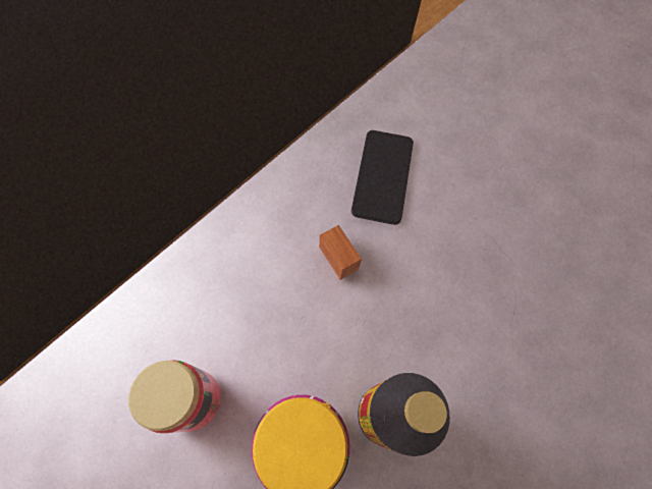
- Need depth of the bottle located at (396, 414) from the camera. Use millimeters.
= 358
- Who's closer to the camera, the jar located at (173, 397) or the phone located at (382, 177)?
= jar
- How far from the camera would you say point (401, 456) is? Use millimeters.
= 492
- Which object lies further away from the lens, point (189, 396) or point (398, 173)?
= point (398, 173)
